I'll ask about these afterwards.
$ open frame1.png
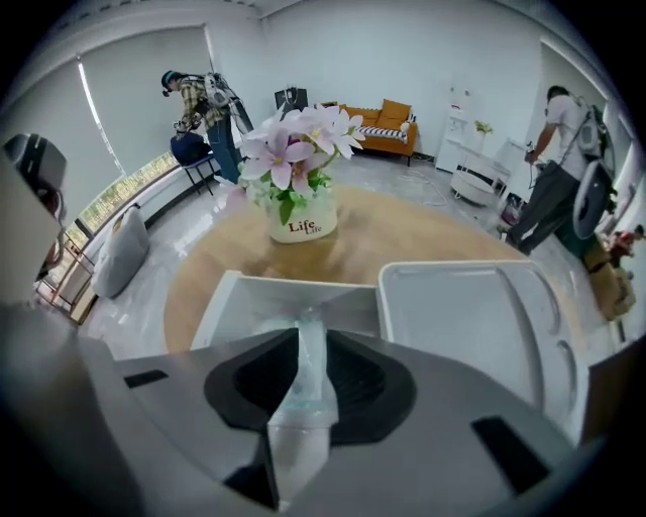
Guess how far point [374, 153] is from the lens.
2.04 metres

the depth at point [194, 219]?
1.39 metres

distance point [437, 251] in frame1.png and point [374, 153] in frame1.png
2.48 metres

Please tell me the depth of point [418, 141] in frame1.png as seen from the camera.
1.80 metres

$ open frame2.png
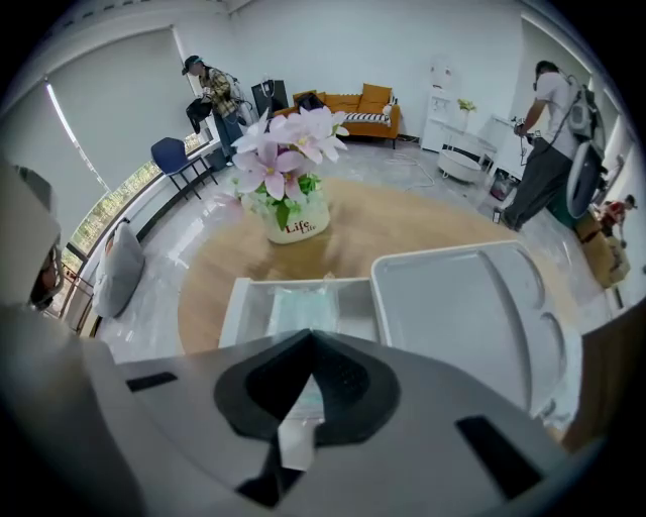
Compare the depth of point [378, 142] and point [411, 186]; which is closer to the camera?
point [411, 186]

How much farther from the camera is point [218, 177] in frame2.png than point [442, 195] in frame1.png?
0.71 metres

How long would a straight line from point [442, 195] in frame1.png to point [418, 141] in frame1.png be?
1.37 metres

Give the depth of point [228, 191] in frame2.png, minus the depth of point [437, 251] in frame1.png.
1.33 metres

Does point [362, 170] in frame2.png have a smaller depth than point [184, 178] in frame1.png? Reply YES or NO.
YES

